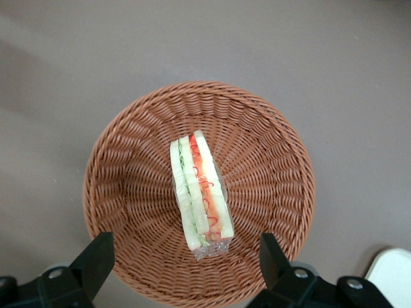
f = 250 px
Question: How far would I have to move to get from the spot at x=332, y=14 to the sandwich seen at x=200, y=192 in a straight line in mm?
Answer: ~324 millimetres

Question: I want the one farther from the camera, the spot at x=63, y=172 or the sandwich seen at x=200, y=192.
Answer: The spot at x=63, y=172

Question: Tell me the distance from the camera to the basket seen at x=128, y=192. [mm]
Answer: ~352 millimetres

